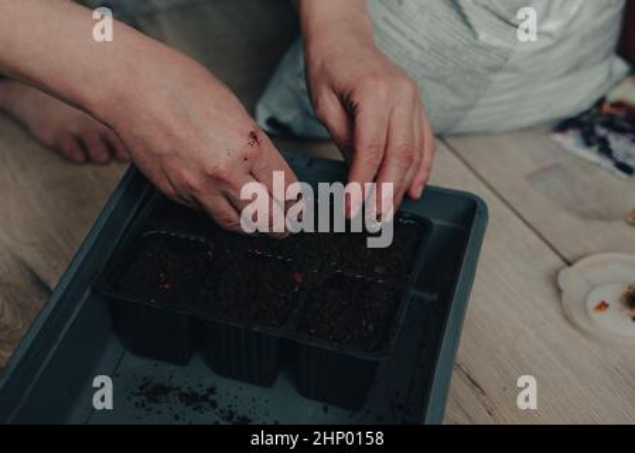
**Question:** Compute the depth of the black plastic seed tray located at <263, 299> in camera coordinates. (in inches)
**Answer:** 23.9

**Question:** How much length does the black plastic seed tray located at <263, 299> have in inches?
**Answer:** 6.7

